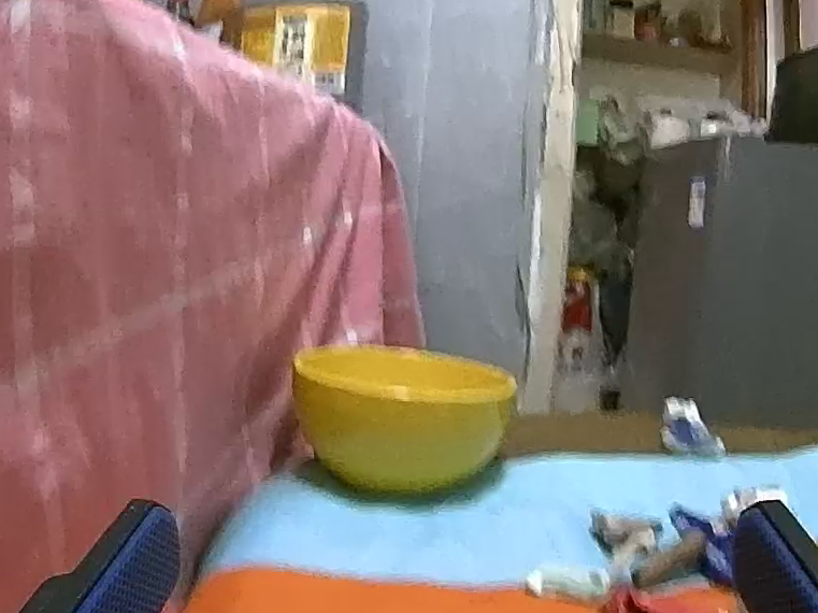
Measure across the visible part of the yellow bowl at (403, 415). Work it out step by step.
Physical size ≈ 12.2 cm
Edge pixels: (297, 416), (509, 426)
Apparent size = √((509 - 297)² + (426 - 416)²) = 212 px
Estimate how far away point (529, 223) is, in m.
0.852
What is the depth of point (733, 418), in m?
1.263
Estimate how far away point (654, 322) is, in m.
1.510
